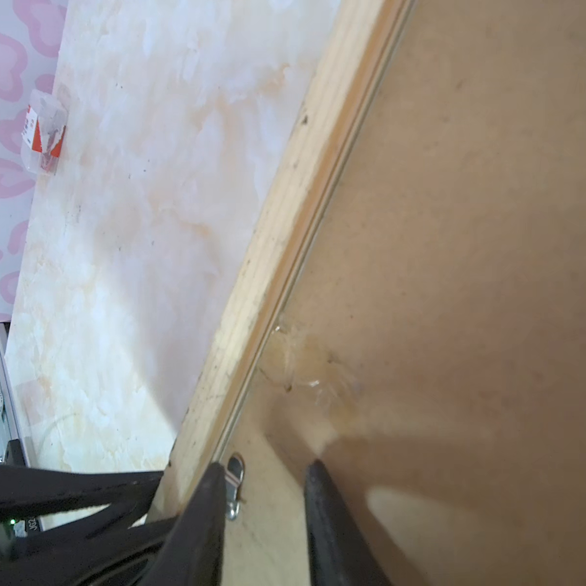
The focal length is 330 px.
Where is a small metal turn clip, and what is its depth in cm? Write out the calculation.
Position in the image: (235, 474)
Edges: (234, 453), (234, 520)
Size in pixels = 520 - 453 = 67 px
Actual size ≈ 2.4 cm
Depth = focal length · actual size / size in pixels = 330 · 2.4 / 67 = 11.8 cm
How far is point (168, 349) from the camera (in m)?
0.19
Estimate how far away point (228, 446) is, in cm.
12.3
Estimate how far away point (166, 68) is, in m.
0.21
